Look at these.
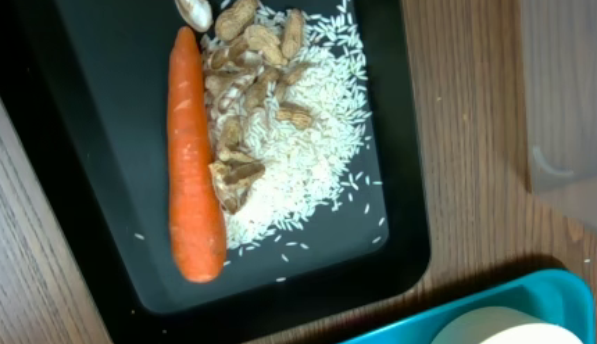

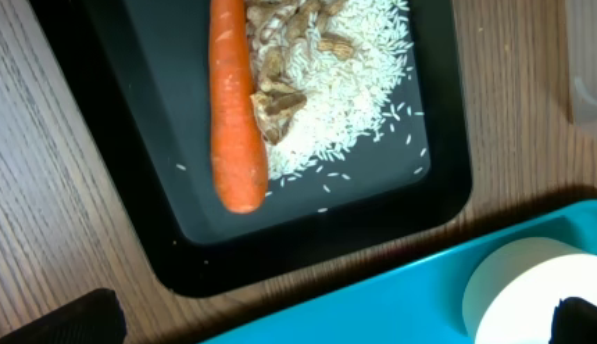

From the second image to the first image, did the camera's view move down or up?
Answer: up
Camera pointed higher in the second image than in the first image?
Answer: no
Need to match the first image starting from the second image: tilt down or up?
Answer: up
